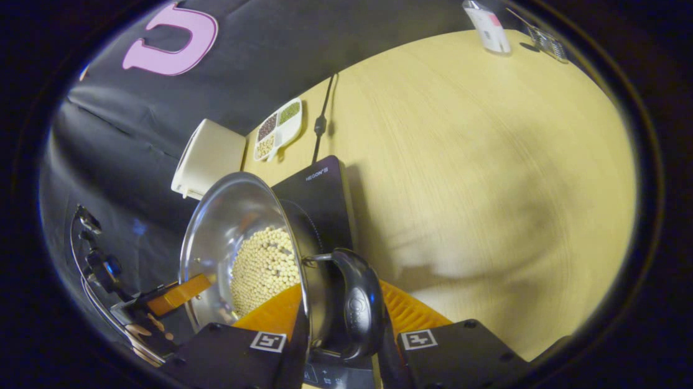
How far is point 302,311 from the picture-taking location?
0.094 metres

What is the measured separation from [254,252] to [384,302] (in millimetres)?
213

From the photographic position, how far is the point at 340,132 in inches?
13.41

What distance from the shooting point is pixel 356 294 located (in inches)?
3.83

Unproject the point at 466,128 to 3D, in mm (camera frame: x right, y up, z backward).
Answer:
(159, 99, -214)

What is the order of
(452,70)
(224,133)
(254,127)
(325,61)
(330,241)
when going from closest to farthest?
(330,241) < (452,70) < (325,61) < (224,133) < (254,127)

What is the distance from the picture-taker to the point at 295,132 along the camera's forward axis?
389 millimetres

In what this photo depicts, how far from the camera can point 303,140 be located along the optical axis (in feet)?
1.267

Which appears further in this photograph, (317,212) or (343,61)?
(343,61)

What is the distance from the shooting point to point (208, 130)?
0.422 meters

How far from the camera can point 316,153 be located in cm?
33.4

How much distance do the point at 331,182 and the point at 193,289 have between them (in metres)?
0.277

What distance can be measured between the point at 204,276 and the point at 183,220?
26.64 inches

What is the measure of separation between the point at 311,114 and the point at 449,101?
29.4cm

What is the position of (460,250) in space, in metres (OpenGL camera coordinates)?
(0.117, -0.065, -0.173)

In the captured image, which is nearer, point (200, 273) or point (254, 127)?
point (200, 273)

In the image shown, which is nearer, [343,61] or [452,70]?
[452,70]

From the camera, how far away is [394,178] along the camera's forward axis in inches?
9.78

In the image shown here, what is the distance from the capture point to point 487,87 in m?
0.208

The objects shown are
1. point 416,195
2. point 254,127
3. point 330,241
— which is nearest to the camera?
point 330,241

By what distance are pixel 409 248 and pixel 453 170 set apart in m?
0.114

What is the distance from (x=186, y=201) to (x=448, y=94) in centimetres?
104.9

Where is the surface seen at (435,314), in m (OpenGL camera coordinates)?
(0.049, -0.073, -0.081)
